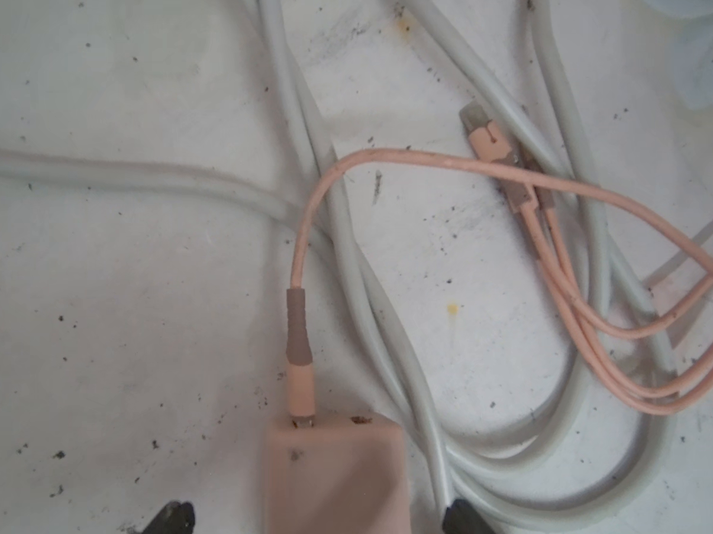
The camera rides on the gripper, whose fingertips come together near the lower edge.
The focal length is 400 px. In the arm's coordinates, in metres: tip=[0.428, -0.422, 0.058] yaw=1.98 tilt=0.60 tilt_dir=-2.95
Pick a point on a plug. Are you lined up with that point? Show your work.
Plug: at (335, 488)
Going straight down, the gripper lands at: (308, 506)
Gap right in the image ≈ 0.007 m
Gap up in the image ≈ 0.004 m
Image right, in the arm's axes = (cos(yaw), sin(yaw)) = (cos(1.98), sin(1.98)) = (-0.398, 0.917)
Image up, in the arm's axes = (-sin(yaw), cos(yaw)) = (-0.917, -0.398)
Move = gap right × image right + gap up × image up = 0.007 × (-0.398, 0.917) + 0.004 × (-0.917, -0.398) = (-0.006, 0.005) m
Target = tip + move = (0.428, -0.422) + (-0.006, 0.005) = (0.422, -0.417) m
Length of the move = √((-0.006)² + 0.005²) = 0.008 m
Lined up (within 0.02 m)? 0.008 < 0.02, so yes
